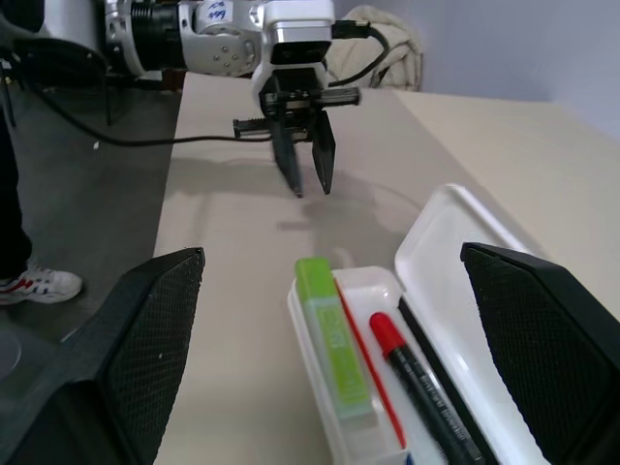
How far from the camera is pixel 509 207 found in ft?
1.601

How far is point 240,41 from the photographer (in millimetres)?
347

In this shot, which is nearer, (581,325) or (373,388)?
(581,325)

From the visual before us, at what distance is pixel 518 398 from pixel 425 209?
9.45 inches

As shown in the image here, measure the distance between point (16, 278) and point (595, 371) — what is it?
4.072ft

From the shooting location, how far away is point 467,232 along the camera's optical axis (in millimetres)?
268

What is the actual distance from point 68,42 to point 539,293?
36.7 cm

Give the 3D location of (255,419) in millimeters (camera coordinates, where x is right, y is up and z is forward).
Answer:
(-30, -113, 229)

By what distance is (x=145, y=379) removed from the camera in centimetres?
6.6

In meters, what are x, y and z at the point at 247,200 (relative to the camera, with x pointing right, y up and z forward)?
(-0.062, 0.035, 0.415)

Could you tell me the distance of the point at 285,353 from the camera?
269 mm

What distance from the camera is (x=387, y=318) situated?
29.1 centimetres

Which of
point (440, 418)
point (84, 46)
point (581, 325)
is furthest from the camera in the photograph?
point (84, 46)

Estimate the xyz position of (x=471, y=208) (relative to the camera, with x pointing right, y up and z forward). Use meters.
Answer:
(0.115, 0.016, 0.264)

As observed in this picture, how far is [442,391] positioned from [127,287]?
0.799 feet

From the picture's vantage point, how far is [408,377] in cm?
25.6

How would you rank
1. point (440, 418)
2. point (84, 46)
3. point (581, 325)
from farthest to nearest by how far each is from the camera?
1. point (84, 46)
2. point (440, 418)
3. point (581, 325)

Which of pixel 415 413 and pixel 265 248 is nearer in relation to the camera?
pixel 415 413

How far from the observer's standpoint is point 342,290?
0.321 m

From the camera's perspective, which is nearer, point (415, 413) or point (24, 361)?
point (415, 413)

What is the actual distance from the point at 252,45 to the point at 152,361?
1.129 ft

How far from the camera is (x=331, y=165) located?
0.346 meters

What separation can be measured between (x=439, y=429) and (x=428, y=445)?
11mm
